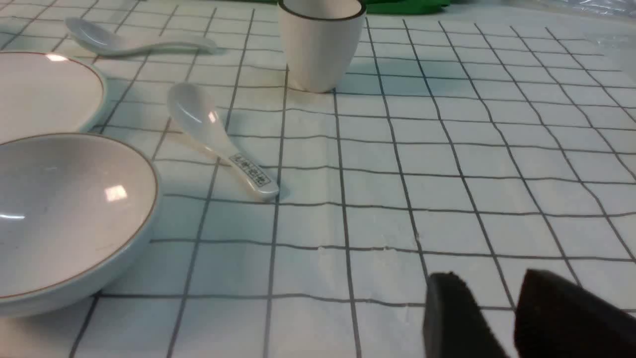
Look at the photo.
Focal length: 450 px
Of the spot at column 64, row 213 and the lettered spoon at column 218, row 139, which lies nearer to the camera?

The nearer one is the spot at column 64, row 213.

Which object, the spot at column 213, row 275 or the black-rimmed cup at column 320, row 44, has more distance to the camera?

The black-rimmed cup at column 320, row 44 is deeper.

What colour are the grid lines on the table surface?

Black

distance camera the plate at column 44, row 89

It's 15.2 inches away.

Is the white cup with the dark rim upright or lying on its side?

The cup is standing upright.

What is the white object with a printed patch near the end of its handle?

It is a white spoon.

